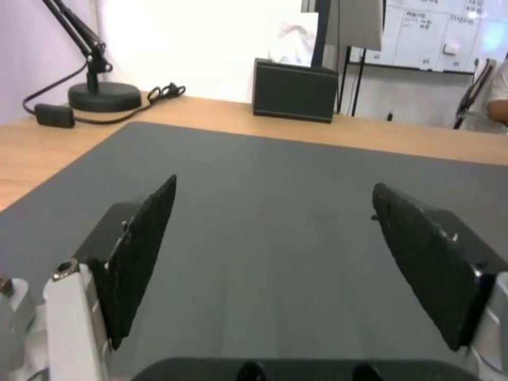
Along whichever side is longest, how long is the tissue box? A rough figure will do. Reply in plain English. About 20 centimeters, I think.
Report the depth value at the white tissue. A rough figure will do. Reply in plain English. The camera is 65 centimeters from the white tissue.
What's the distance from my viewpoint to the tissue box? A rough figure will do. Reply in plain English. It's about 63 centimeters away.
